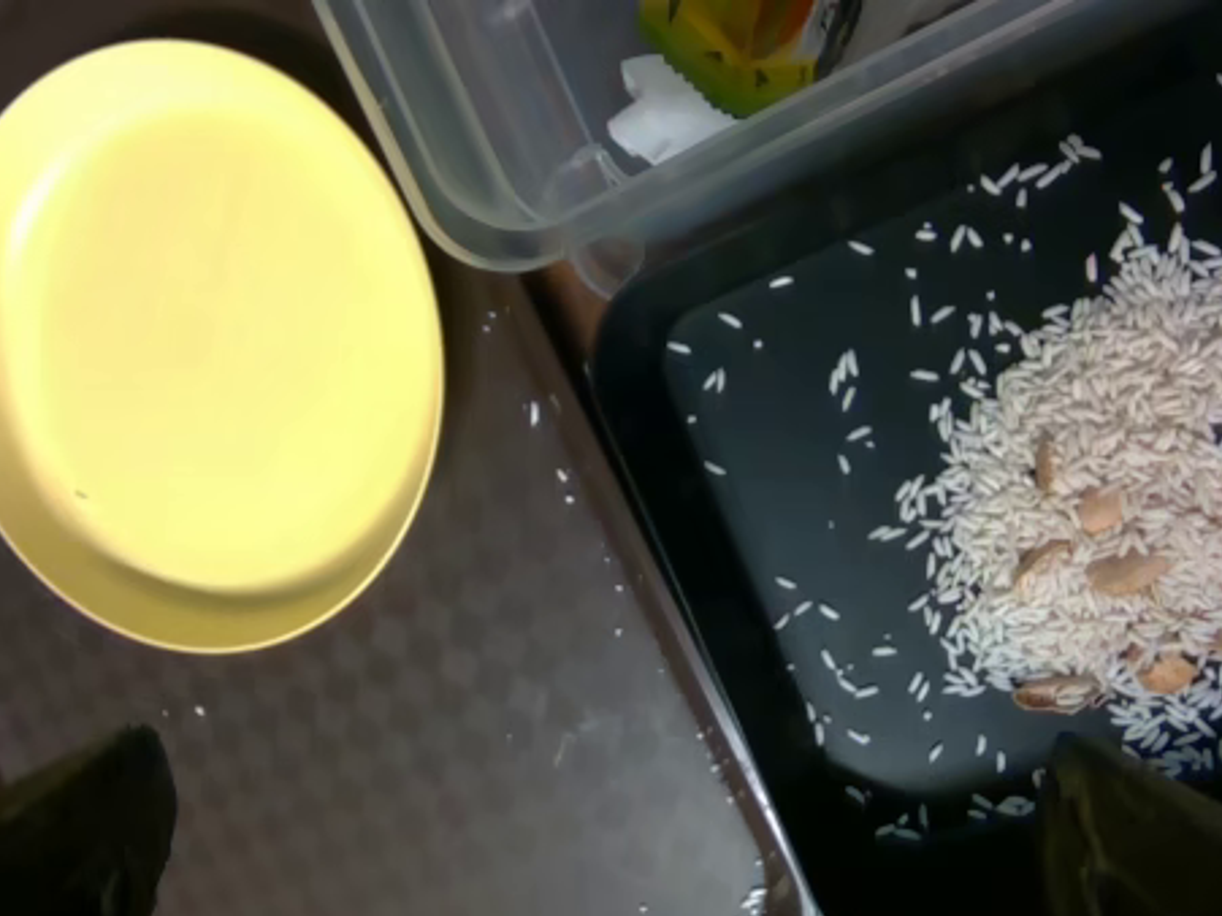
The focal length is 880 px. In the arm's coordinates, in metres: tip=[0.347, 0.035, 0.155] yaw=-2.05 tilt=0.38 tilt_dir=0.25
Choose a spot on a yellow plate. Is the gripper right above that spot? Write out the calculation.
Yellow plate: at (188, 364)
Where the gripper would land: (744, 526)
Error right in the picture ≈ -0.181 m
Error up in the picture ≈ 0.045 m
Picture right, in the arm's axes = (cos(yaw), sin(yaw)) = (cos(-2.05), sin(-2.05)) = (-0.461, -0.887)
Picture up, in the arm's axes = (-sin(yaw), cos(yaw)) = (0.887, -0.461)
Move = error right × picture right + error up × picture up = -0.181 × (-0.461, -0.887) + 0.045 × (0.887, -0.461) = (0.123, 0.140) m
New position = tip + move = (0.347, 0.035) + (0.123, 0.140) = (0.470, 0.175) m
Distance to move = √(0.123² + 0.140²) = 0.186 m
Lined up (within 0.02 m)? 0.186 ≥ 0.02, so no
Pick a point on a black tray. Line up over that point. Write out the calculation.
Black tray: at (930, 903)
Where the gripper would land: (744, 526)
Error right in the picture ≈ 0.056 m
Error up in the picture ≈ -0.105 m
Picture right, in the arm's axes = (cos(yaw), sin(yaw)) = (cos(-2.05), sin(-2.05)) = (-0.461, -0.887)
Picture up, in the arm's axes = (-sin(yaw), cos(yaw)) = (0.887, -0.461)
Move = error right × picture right + error up × picture up = 0.056 × (-0.461, -0.887) + (-0.105) × (0.887, -0.461) = (-0.119, -0.001) m
New position = tip + move = (0.347, 0.035) + (-0.119, -0.001) = (0.228, 0.034) m
Distance to move = √((-0.119)² + (-0.001)²) = 0.119 m
Lined up already (within 0.02 m)? 0.119 ≥ 0.02, so no
